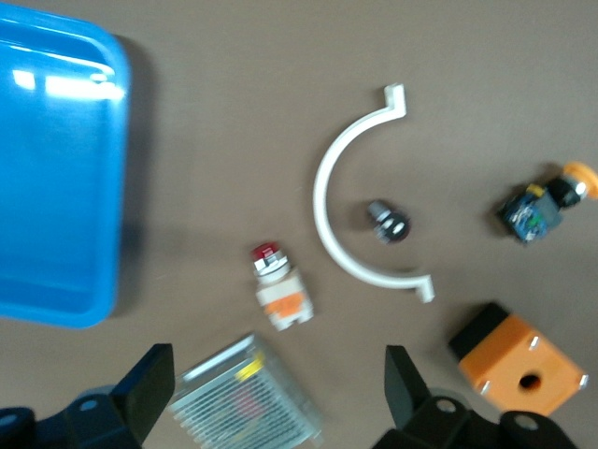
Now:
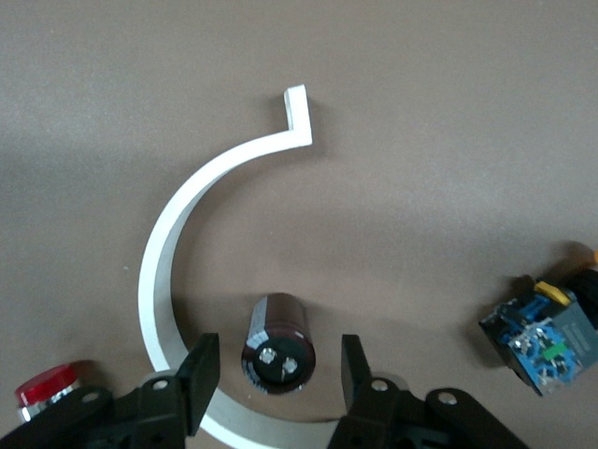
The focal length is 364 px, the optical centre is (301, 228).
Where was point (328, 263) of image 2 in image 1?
[408, 181]
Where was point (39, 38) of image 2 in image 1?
[250, 65]
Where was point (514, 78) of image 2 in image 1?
[517, 66]
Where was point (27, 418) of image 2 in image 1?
[258, 268]
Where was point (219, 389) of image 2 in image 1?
[348, 254]
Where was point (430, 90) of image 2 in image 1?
[467, 78]
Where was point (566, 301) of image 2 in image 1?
[542, 193]
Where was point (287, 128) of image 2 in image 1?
[386, 106]
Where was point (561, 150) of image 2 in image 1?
[544, 107]
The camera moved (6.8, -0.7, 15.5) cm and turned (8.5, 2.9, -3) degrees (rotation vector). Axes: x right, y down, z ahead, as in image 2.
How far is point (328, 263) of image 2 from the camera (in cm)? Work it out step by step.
In image 1: (408, 181)
Lens distortion: small
Corrected for the turn = (408, 181) rotated by (-8.5, -2.9, 3) degrees = (388, 241)
Disparity in x = 388 - 328 = 60 px
Pixels from centre = 388 - 301 = 87 px
Depth = (focal length * move right - pixels from centre * move ahead) / disparity = (364 * 6.8 - 87 * 15.5) / 60 = (2475.2 - 1348.5) / 60 = 1126.7 / 60 = 18.8 cm
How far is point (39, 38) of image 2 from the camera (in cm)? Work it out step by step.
In image 1: (250, 65)
Lens distortion: small
Corrected for the turn = (250, 65) rotated by (-8.5, -2.9, 3) degrees = (241, 122)
Disparity in x = 241 - 39 = 202 px
Pixels from centre = 241 - 301 = -60 px
Depth = (focal length * move right - pixels from centre * move ahead) / disparity = (364 * 6.8 - (-60) * 15.5) / 202 = (2475.2 - (-930)) / 202 = 3405.2 / 202 = 16.9 cm
